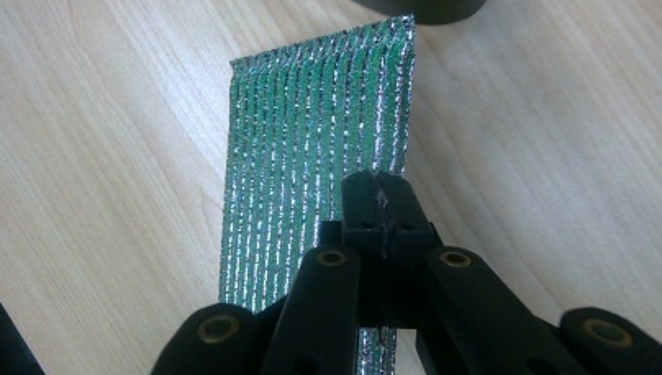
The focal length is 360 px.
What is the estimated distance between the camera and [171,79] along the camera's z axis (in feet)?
0.566

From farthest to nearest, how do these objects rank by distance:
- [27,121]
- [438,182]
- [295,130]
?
[27,121] → [438,182] → [295,130]

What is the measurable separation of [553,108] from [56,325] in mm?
266

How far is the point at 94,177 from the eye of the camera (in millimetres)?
180

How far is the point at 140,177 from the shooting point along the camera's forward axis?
0.178 m

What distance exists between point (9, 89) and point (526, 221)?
0.857 feet

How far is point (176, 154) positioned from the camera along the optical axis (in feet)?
0.573

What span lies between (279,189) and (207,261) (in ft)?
0.198

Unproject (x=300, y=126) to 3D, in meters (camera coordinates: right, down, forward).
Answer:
(-0.012, -0.024, 0.139)

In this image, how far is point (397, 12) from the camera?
15.2cm

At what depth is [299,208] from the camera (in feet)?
0.462

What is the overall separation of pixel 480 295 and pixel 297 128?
9.7 centimetres

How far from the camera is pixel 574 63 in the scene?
151mm

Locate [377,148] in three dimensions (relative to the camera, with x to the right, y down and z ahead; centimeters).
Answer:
(1.5, -1.3, 11.6)

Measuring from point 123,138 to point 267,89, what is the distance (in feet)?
0.268

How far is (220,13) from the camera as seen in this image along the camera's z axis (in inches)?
6.59

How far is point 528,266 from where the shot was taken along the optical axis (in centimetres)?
15.9

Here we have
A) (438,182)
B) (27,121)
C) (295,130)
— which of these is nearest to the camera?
(295,130)

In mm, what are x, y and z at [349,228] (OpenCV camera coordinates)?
(4, 9, 80)

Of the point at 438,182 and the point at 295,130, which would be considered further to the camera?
the point at 438,182

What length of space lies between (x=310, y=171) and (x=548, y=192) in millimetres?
106

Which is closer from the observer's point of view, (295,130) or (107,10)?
(295,130)

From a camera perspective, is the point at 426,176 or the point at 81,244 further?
the point at 81,244
